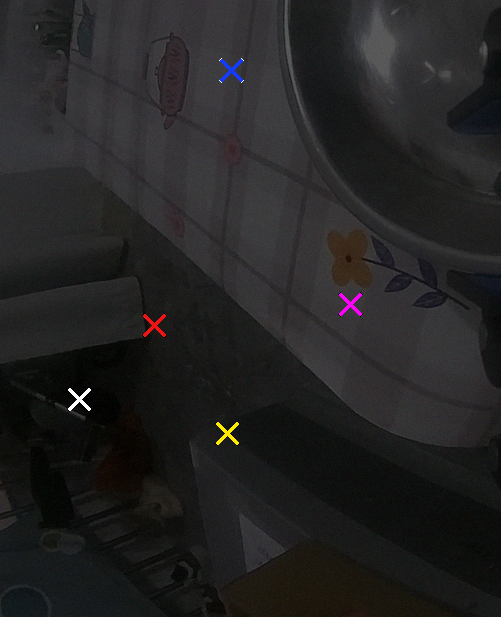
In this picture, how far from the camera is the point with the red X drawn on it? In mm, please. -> roughly 1746 mm
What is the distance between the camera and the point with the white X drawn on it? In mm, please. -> roughly 2112 mm
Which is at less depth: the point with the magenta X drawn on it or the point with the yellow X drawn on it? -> the point with the magenta X drawn on it
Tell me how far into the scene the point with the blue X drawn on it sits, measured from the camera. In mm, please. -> roughly 325 mm
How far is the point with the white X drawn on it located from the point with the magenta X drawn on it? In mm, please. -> roughly 2015 mm
